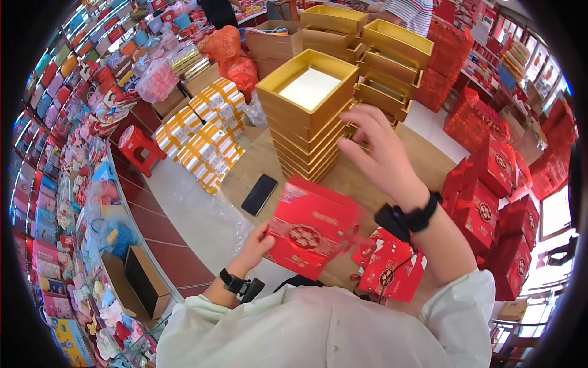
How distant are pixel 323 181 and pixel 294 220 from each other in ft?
1.366

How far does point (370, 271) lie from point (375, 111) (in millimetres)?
535

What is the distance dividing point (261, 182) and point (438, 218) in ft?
2.027

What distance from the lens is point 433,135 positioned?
59.60 inches

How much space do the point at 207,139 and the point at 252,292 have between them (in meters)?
1.113

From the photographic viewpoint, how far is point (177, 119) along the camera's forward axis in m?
1.154

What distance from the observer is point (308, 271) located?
357 mm

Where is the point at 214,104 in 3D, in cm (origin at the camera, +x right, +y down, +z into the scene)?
(-61.9, -61.7, 123.6)

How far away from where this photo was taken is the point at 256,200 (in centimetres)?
69.9

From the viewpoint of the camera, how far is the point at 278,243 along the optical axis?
0.350 metres

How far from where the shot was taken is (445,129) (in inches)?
58.37

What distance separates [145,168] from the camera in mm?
1703

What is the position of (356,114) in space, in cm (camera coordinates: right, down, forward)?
(8.0, -9.7, 23.1)

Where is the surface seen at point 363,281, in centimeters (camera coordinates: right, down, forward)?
(22.9, 32.4, 55.2)

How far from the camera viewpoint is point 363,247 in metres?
0.604

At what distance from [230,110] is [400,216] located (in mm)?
1468

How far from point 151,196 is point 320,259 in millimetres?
2135

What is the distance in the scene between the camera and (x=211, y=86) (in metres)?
1.250
